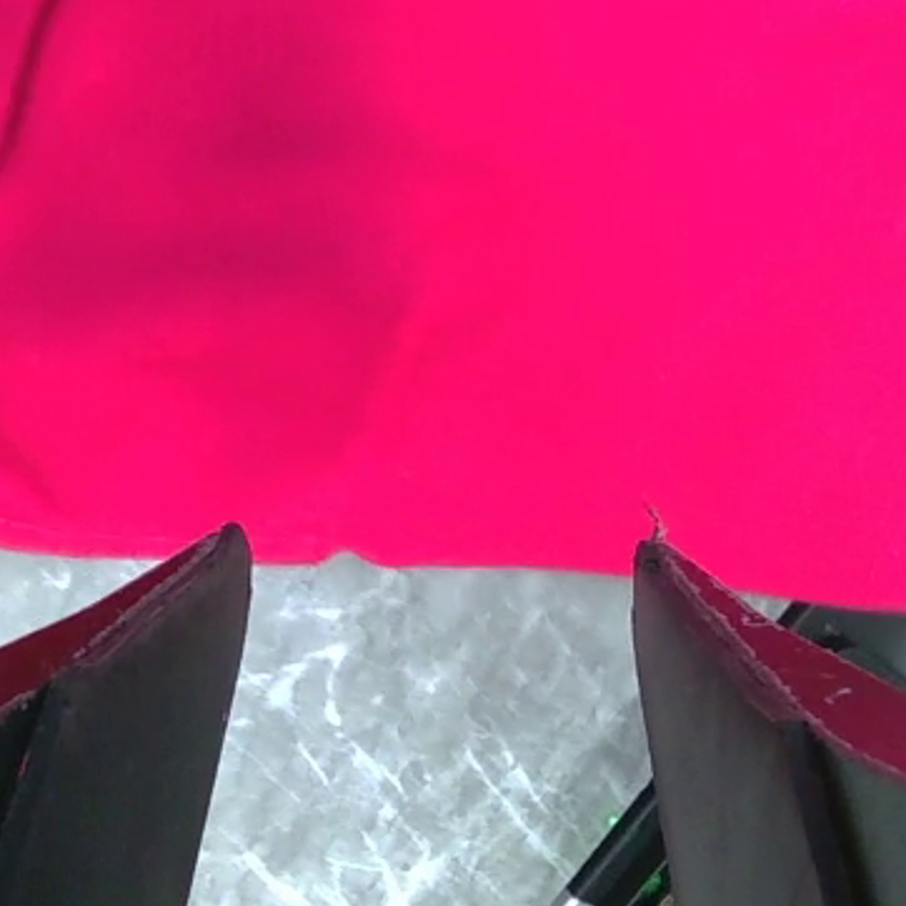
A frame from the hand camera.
Operator: Straight-line distance, gripper fingertips to the red cloth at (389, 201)?
Robot: It measures 97 millimetres.
